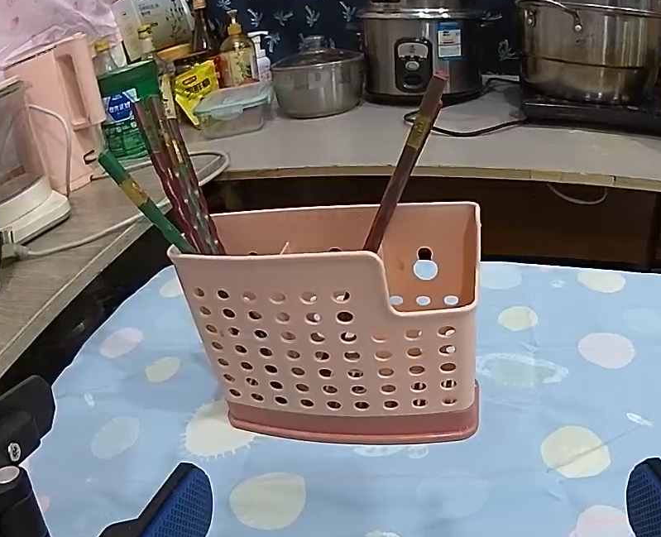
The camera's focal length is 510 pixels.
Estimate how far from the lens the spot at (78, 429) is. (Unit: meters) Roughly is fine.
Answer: 0.39 meters
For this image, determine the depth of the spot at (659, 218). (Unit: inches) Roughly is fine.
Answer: 28 inches
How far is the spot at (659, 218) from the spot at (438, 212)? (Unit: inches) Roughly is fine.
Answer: 24 inches
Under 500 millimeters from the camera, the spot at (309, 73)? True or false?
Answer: false
